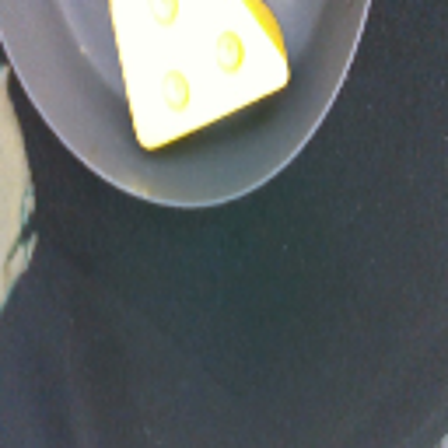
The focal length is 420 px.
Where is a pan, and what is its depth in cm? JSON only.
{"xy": [218, 166], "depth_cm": 15.3}
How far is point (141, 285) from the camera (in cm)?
19.4
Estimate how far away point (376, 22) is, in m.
0.155
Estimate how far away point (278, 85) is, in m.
0.144
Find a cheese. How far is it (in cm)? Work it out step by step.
Location: (194, 71)
Endpoints: (123, 77), (281, 45)
Apparent size = sqrt((281 - 123)**2 + (77 - 45)**2) = 161 px
Actual size ~ 5.3 cm
Depth = focal length * actual size / apparent size = 420 * 5.3 / 161 = 13.8 cm
